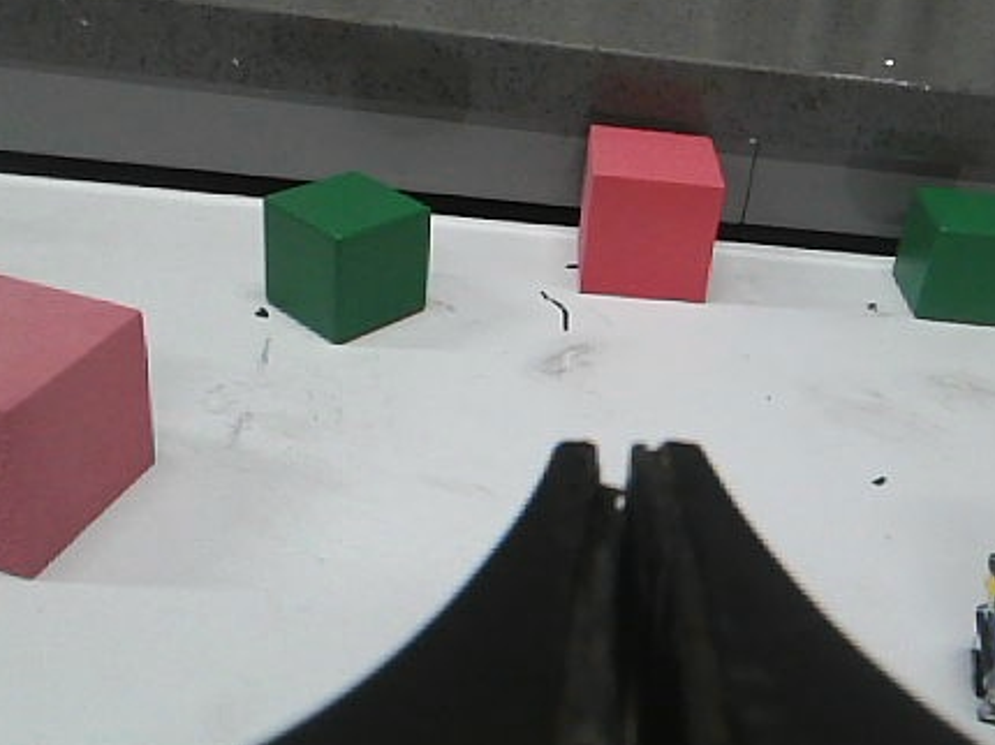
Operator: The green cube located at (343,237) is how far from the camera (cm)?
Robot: ~43.8 centimetres
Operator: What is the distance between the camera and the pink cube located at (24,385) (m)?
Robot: ~0.315 metres
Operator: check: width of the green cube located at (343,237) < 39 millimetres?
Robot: no
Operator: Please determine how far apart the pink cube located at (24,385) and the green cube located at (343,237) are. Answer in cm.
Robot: ~14.2 centimetres
